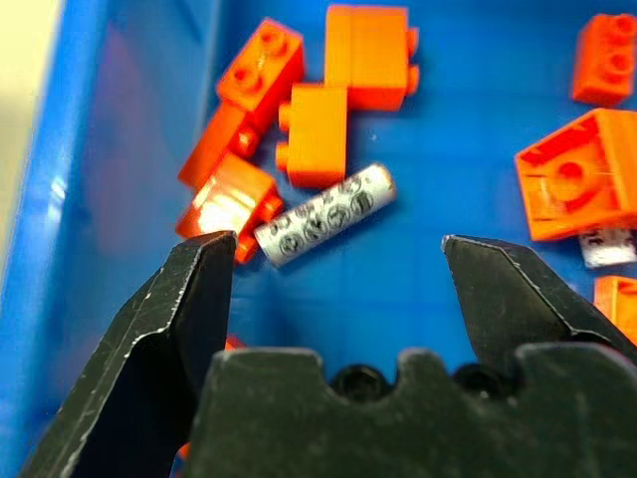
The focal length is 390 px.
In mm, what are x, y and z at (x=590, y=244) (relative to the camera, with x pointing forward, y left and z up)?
(123, -88, -2)

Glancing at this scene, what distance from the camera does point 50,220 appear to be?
76 millimetres

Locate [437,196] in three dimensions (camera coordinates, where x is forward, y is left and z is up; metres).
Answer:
(0.135, -0.043, 0.014)

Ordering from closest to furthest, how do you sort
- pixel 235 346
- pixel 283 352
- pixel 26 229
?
pixel 283 352 < pixel 26 229 < pixel 235 346

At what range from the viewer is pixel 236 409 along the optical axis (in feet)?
0.154

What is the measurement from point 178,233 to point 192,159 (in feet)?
0.080

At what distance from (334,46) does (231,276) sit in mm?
88

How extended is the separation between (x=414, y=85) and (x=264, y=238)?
7.4 centimetres

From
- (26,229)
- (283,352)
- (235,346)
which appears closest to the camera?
(283,352)

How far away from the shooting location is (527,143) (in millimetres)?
141

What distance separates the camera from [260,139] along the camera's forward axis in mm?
139

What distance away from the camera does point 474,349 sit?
3.47 inches

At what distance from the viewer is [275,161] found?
0.138m

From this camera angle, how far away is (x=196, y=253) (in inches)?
3.04

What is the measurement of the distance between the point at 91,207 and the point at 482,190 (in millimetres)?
119

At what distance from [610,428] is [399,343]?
0.258 feet

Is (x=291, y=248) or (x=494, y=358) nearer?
(x=494, y=358)

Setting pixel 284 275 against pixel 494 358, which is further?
pixel 284 275

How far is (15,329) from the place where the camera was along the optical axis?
70 millimetres

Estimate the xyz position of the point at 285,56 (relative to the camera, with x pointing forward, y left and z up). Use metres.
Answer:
(0.129, 0.009, 0.060)

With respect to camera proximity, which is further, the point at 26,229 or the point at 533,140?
the point at 533,140

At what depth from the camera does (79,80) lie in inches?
3.35
